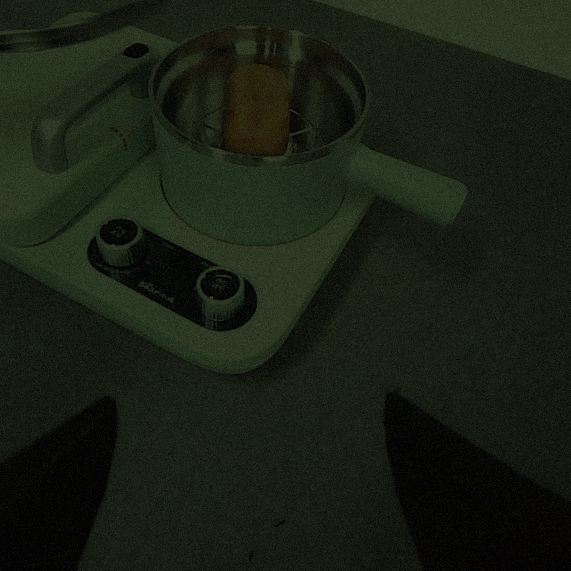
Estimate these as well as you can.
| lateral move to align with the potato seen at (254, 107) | 0.3 centimeters right |
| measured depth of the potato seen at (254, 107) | 37.2 centimeters |
